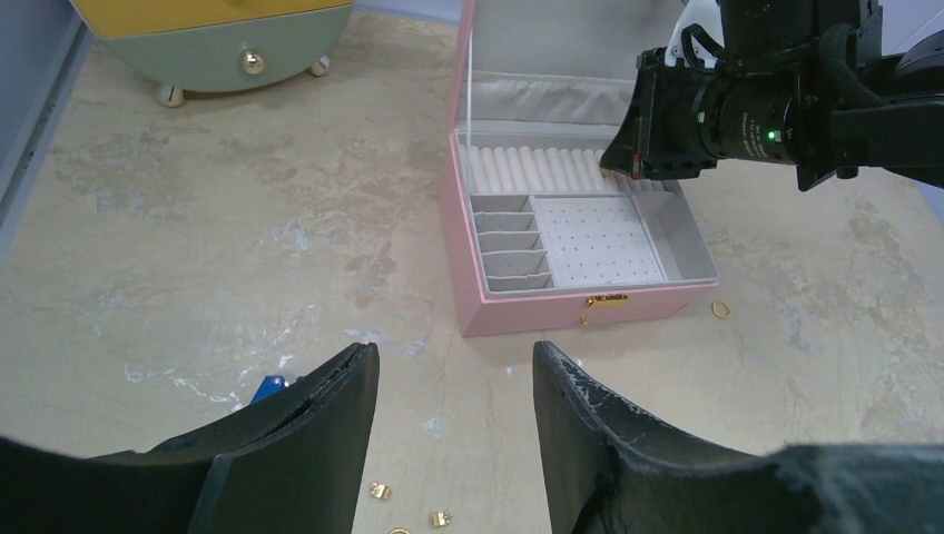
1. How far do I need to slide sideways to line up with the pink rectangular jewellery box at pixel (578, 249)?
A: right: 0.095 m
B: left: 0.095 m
A
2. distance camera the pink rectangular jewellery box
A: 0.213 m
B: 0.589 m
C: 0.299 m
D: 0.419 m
D
